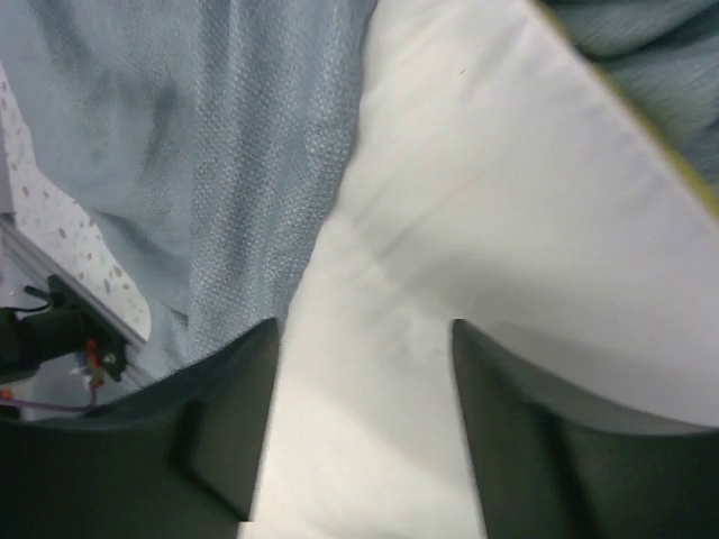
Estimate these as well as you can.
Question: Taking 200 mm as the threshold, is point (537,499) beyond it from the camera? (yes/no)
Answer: No

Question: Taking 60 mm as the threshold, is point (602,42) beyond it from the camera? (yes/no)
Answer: Yes

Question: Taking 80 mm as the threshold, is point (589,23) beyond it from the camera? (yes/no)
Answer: Yes

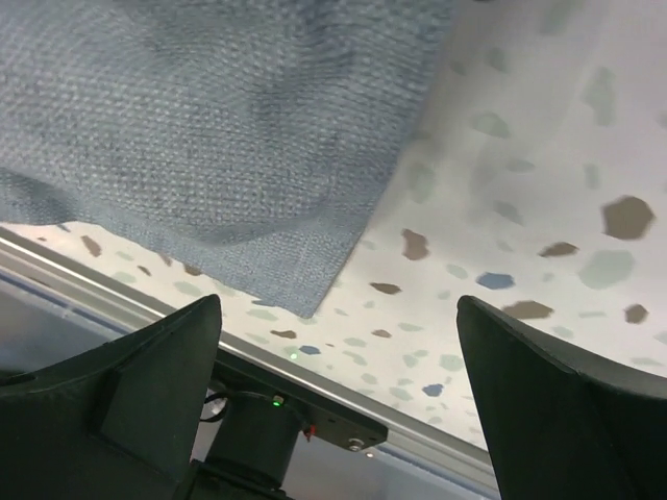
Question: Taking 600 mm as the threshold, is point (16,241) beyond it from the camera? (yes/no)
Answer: No

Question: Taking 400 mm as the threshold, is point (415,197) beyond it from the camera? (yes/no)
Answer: No

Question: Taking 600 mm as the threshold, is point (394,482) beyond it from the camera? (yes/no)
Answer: No

